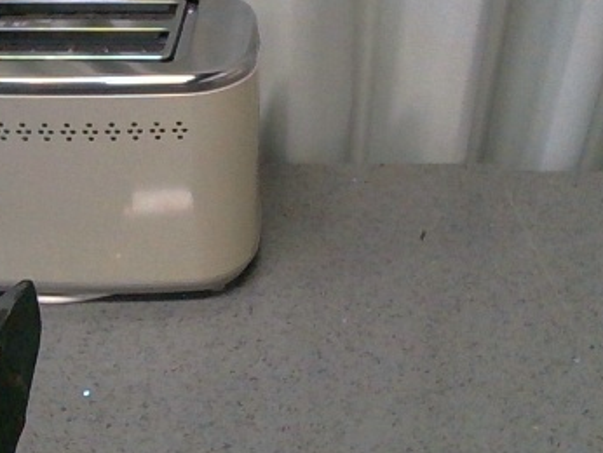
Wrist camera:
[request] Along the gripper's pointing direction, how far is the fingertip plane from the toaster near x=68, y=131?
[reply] Approx. 286 millimetres.
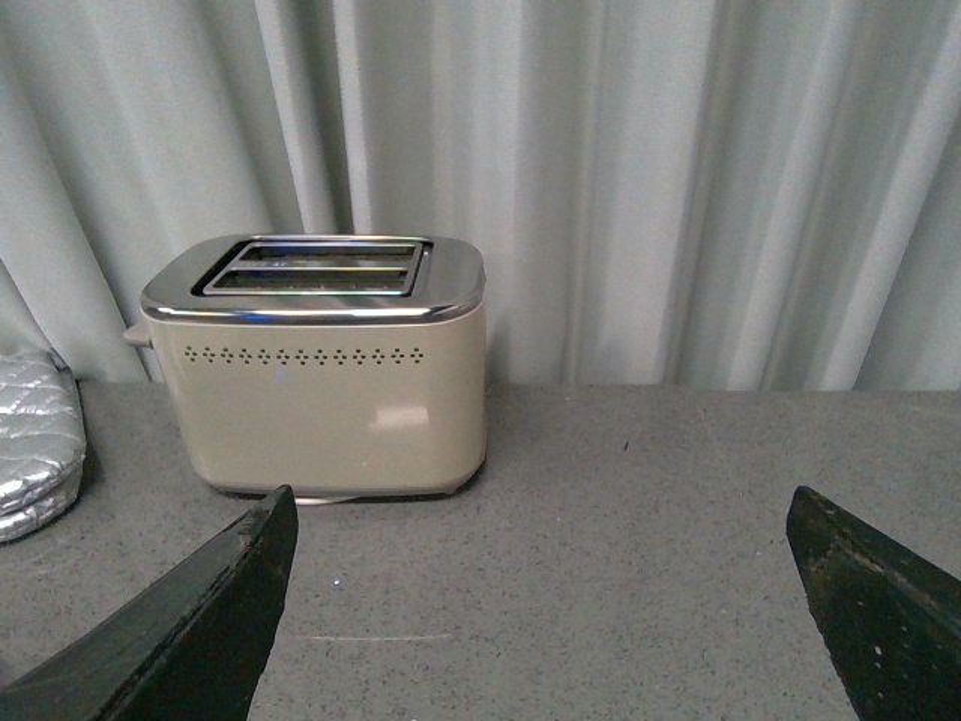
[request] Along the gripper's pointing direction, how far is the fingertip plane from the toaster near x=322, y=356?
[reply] Approx. 287 millimetres.
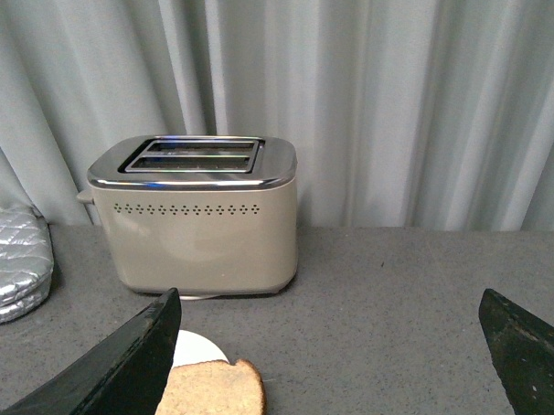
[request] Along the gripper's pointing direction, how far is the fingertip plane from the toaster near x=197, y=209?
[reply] Approx. 287 millimetres.
